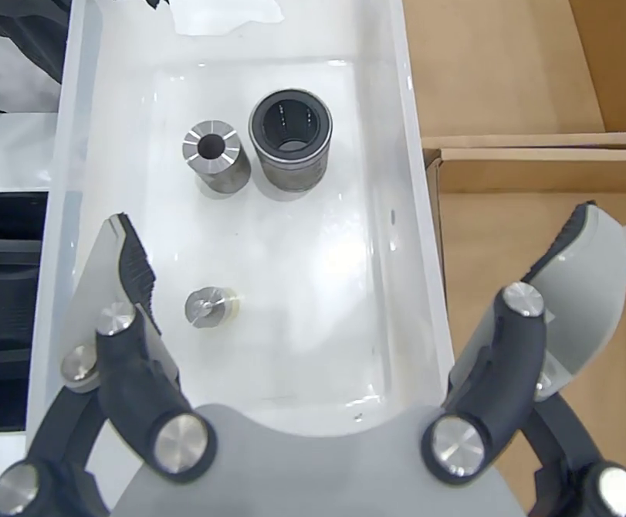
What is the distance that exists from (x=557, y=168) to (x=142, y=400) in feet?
0.856

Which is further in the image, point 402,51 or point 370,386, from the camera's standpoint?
point 370,386

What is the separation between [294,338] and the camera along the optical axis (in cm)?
27.8

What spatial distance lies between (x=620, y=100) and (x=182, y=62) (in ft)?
1.204

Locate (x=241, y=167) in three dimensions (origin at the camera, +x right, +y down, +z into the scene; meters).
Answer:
(-0.052, -0.063, 0.257)

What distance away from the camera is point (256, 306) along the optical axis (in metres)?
0.279

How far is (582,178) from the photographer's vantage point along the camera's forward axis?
24.7 centimetres

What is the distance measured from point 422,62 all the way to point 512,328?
283mm

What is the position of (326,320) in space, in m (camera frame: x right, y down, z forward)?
(0.009, 0.044, 0.279)

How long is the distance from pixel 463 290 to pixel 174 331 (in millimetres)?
210

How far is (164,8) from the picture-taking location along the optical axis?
0.230 meters

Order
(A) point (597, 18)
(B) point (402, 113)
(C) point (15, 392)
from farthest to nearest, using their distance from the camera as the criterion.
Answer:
(C) point (15, 392) → (A) point (597, 18) → (B) point (402, 113)

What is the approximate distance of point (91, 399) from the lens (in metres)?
0.090

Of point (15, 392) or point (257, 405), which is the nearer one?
point (257, 405)

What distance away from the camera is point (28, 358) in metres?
0.582

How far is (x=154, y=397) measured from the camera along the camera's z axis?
0.253 feet

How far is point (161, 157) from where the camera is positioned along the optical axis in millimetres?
287

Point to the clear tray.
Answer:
[81, 107]
